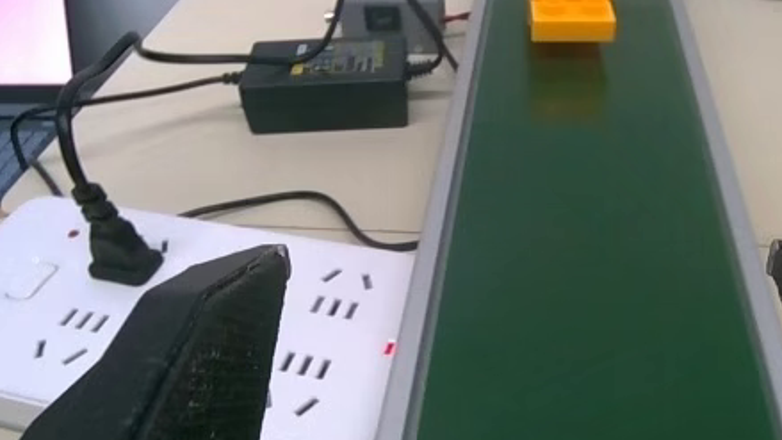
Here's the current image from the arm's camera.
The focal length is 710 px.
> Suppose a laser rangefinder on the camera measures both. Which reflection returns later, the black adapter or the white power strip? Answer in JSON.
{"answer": "the black adapter"}
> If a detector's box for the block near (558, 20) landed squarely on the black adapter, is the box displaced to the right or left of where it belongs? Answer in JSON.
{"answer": "left"}
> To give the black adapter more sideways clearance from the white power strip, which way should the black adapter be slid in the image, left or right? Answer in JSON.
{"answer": "right"}
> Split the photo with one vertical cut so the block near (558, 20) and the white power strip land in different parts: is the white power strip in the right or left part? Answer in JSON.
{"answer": "left"}
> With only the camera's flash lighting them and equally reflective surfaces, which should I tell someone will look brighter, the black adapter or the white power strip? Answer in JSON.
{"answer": "the white power strip"}
